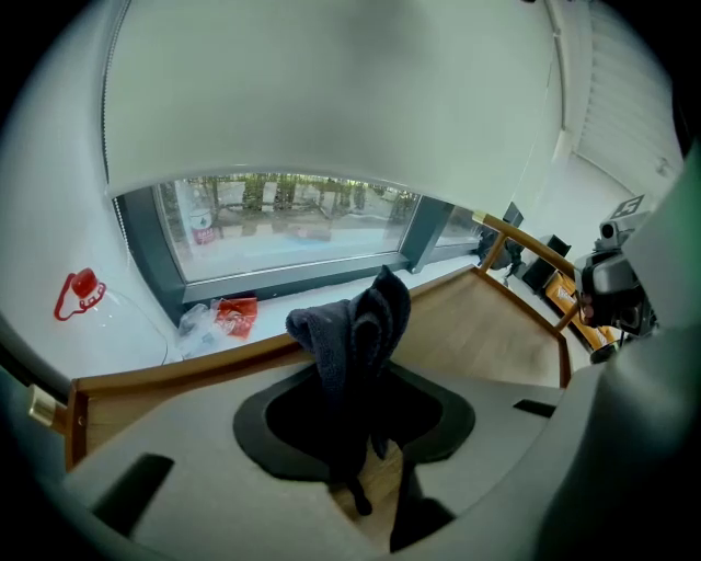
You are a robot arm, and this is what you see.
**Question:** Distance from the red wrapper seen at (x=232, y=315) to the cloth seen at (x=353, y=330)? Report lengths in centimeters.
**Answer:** 45.7 centimeters.

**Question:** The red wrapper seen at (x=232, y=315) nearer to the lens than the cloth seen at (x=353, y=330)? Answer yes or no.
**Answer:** No.

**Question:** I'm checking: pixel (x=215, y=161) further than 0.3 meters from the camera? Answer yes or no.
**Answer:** No.

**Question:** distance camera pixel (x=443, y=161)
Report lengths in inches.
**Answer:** 14.1 inches.

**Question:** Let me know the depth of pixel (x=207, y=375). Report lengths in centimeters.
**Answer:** 8.8 centimeters.

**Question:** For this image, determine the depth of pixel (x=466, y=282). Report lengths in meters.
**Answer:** 0.300 meters.

